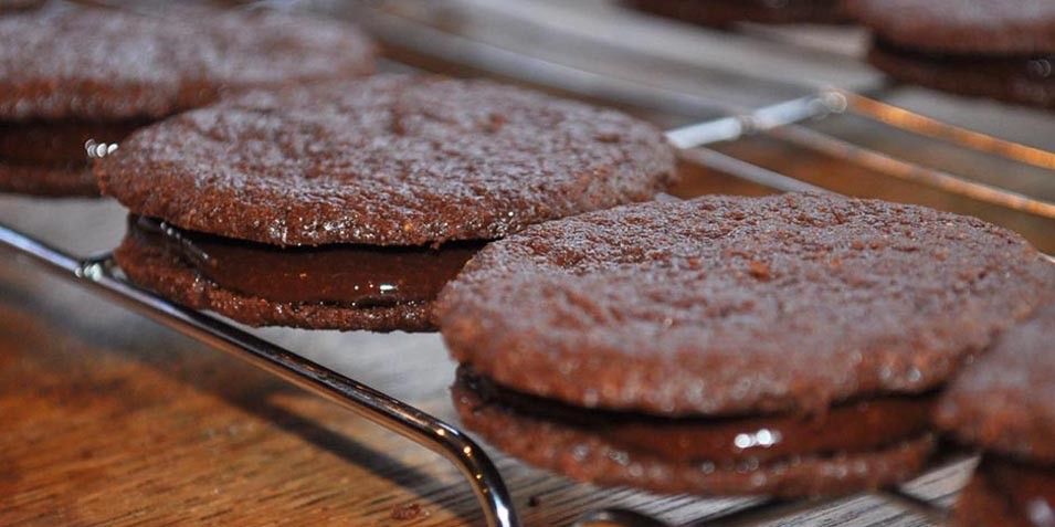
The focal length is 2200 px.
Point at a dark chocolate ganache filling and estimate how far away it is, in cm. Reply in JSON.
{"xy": [729, 429], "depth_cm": 21.5}
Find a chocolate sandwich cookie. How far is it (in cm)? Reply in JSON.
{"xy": [360, 195], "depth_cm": 26.2}
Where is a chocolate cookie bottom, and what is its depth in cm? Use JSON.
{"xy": [704, 445], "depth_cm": 21.6}
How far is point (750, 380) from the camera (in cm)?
21.0
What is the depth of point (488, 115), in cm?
30.0
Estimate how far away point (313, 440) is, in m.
0.295
